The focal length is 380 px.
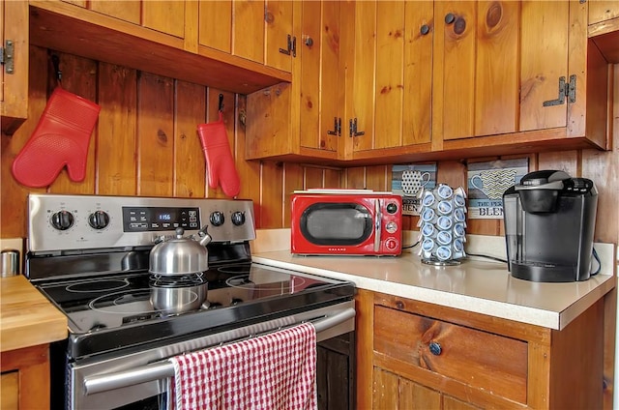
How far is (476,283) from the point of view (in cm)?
105

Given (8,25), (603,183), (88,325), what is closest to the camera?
(88,325)

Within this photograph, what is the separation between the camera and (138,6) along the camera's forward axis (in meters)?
1.08

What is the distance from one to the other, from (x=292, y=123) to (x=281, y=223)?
496mm

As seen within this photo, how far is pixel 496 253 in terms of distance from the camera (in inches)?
57.5

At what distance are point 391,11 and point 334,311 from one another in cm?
117

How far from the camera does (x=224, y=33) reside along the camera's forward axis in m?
1.26

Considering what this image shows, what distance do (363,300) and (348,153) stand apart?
0.71m

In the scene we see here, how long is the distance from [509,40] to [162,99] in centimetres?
118

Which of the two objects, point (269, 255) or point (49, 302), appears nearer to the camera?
point (49, 302)

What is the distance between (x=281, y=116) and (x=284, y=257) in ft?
1.83

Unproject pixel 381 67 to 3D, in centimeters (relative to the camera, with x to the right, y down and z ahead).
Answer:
(29, -55, 153)

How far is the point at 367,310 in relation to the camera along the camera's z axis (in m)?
1.13

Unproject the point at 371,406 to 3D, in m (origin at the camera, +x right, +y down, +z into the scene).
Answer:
(0.18, 0.59, 1.11)

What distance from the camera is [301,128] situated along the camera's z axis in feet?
4.88

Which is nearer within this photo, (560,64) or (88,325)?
(88,325)

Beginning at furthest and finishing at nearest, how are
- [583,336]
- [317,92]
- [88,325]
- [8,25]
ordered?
[317,92]
[583,336]
[8,25]
[88,325]

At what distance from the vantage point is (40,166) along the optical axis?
3.76 feet

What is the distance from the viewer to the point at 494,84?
3.99 feet

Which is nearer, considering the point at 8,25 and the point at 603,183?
the point at 8,25

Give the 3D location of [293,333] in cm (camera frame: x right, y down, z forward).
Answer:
(-4, 31, 92)

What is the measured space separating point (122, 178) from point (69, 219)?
0.77ft

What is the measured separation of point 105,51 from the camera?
1.19 meters
